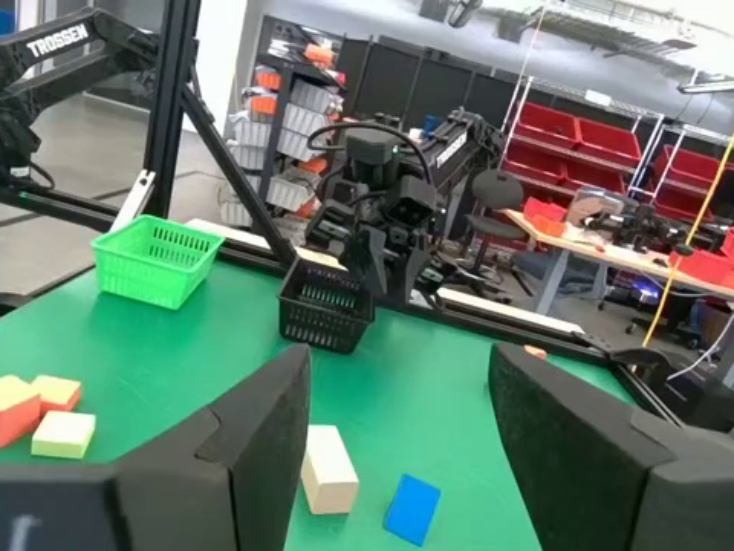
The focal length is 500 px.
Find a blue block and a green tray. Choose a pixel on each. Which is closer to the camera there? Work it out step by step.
Blue block: at (418, 496), depth ≈ 35.1 cm
Green tray: at (150, 270), depth ≈ 51.9 cm
Compare the depths: 35.1 < 51.9
Answer: blue block
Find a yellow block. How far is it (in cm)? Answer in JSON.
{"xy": [61, 438], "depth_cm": 31.9}
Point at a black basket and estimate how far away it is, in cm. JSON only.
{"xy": [334, 328], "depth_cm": 53.9}
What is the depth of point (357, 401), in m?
0.476
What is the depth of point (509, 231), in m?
3.247
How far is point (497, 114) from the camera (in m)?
3.840
